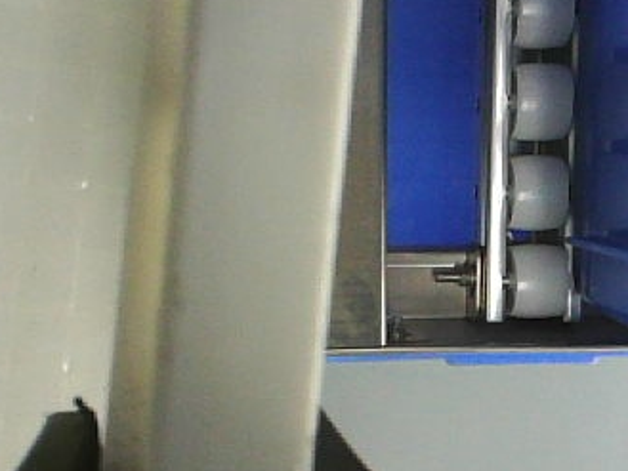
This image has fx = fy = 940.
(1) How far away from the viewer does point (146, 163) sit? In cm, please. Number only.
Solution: 8.9
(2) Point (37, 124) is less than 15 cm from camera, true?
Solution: No
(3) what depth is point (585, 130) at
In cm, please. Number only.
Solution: 37.0
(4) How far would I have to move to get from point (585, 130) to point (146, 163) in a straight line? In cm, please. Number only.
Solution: 30.8
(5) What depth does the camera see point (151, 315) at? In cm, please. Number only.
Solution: 8.4
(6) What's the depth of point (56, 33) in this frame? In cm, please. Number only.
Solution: 29.5
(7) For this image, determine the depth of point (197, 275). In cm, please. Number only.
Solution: 8.4
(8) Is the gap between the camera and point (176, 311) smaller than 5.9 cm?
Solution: No
